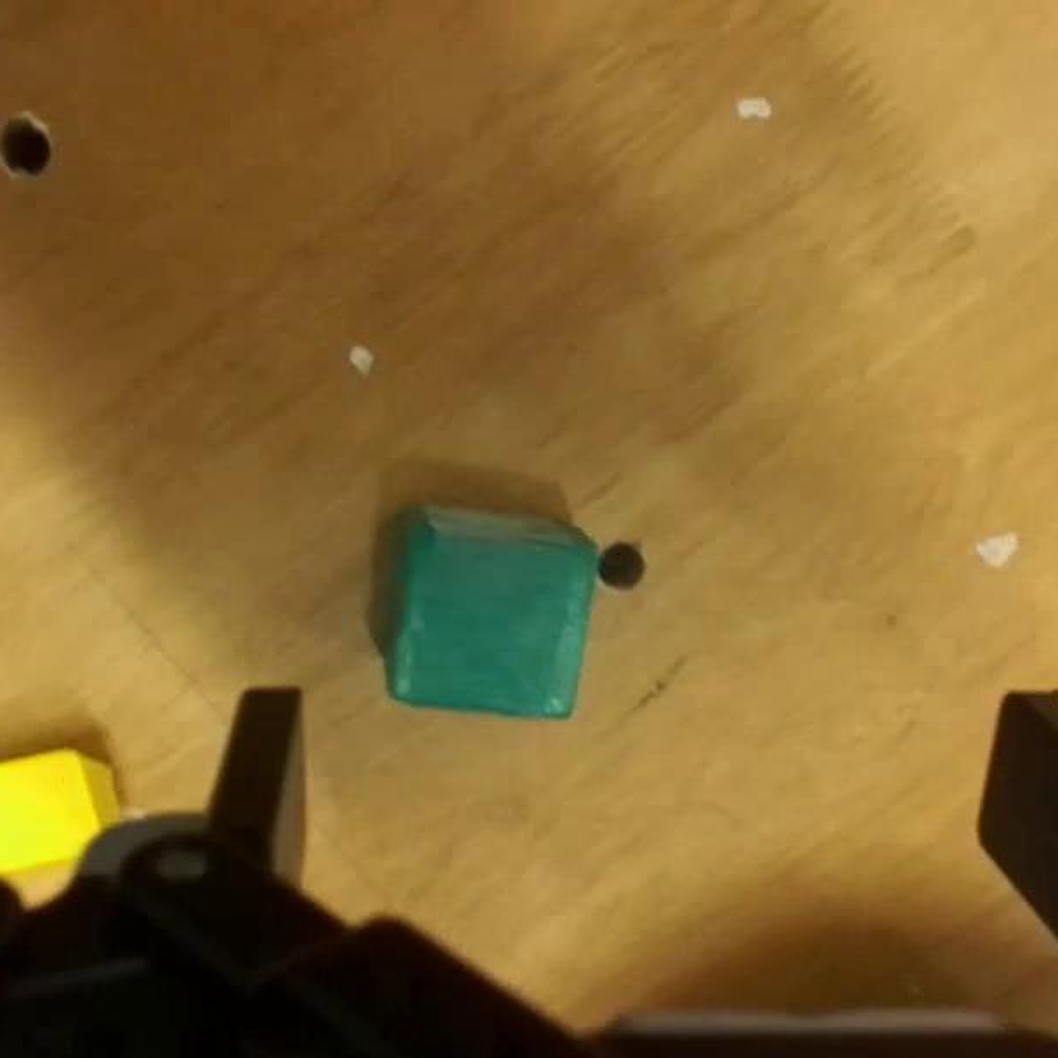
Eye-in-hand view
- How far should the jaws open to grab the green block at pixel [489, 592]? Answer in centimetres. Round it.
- 3 cm
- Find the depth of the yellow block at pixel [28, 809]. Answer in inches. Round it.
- 9 in
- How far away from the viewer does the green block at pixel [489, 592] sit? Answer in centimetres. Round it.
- 22 cm
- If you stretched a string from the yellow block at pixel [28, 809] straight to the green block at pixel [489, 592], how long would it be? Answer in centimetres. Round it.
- 9 cm
